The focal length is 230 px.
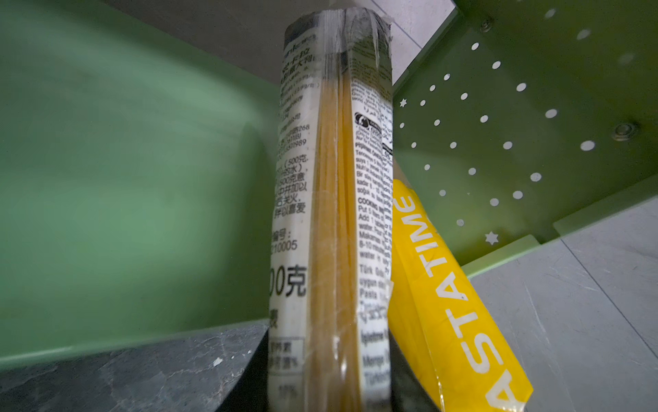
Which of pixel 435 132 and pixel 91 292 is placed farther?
pixel 435 132

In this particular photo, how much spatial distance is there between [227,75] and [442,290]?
211 millimetres

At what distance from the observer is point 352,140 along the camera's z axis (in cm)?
8.1

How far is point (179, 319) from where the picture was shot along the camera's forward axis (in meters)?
0.086

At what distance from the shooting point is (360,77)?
94 millimetres

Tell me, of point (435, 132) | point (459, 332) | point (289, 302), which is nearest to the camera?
point (289, 302)

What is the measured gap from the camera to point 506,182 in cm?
17.7

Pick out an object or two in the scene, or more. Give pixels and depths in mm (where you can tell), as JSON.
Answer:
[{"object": "clear spaghetti packet", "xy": [332, 214]}, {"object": "yellow packet", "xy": [445, 285], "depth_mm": 132}]

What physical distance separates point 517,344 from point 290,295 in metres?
0.597

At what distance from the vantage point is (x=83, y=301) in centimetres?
7.5

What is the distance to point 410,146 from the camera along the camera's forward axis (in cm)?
25.1

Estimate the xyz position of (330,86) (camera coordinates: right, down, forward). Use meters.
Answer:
(0.001, -0.040, 0.090)

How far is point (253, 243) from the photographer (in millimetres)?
120

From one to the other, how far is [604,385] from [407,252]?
0.508 m

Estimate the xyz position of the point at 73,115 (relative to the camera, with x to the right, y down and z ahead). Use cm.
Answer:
(-11.4, -3.3, 10.3)

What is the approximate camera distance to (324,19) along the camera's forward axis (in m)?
0.098

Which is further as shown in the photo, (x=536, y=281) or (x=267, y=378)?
(x=536, y=281)

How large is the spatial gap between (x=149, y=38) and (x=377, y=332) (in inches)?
8.42
